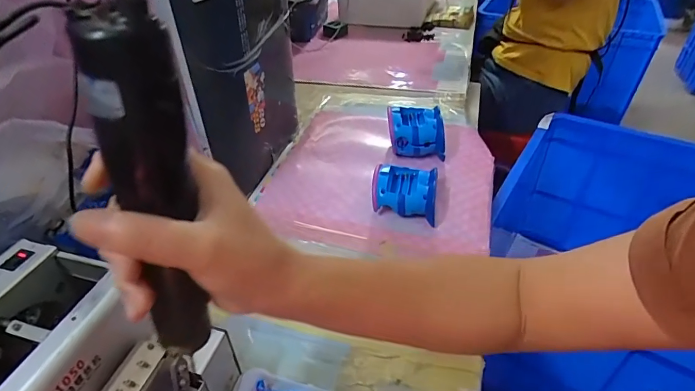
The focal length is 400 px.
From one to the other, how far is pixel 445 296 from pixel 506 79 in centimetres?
99.9

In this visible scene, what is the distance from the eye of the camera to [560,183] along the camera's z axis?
36.38 inches

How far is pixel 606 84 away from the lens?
4.294 feet

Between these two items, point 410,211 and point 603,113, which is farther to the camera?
point 603,113

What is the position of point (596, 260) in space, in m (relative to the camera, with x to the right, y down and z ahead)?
(0.177, 0.046, 0.287)

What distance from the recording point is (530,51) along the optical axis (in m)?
1.100

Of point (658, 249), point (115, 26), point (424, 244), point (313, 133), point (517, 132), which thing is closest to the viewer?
point (115, 26)

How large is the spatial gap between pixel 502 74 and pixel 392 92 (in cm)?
46.6

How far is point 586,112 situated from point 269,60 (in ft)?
3.786

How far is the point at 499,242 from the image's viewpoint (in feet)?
3.471

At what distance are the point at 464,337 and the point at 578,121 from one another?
2.224ft

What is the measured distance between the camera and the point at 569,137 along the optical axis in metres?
0.837

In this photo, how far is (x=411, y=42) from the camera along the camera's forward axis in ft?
3.559

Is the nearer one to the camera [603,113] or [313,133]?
[313,133]

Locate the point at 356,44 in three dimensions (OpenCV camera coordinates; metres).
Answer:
(0.023, -0.408, 1.096)

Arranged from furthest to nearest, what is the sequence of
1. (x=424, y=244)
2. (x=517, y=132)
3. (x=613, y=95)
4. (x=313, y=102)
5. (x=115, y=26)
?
(x=613, y=95), (x=517, y=132), (x=313, y=102), (x=424, y=244), (x=115, y=26)

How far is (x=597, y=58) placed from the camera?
3.925ft

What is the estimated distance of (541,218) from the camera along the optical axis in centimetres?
100.1

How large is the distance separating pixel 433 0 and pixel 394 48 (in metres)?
0.340

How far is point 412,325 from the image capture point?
29.6cm

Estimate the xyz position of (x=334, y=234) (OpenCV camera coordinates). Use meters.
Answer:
(-0.016, 0.051, 0.519)

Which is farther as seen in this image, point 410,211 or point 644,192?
point 644,192

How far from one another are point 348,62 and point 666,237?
930 millimetres
